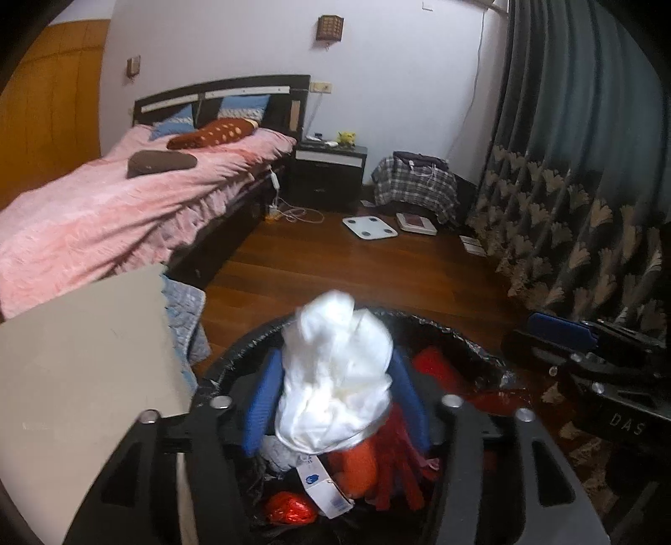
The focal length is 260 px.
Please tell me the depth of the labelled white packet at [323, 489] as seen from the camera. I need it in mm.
204

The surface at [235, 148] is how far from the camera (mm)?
1155

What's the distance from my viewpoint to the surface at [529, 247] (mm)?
1050

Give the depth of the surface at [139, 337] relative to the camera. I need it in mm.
240

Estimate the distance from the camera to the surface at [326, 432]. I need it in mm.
94

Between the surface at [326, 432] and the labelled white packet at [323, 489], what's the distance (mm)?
186

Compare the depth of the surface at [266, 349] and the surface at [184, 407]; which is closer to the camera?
surface at [184, 407]

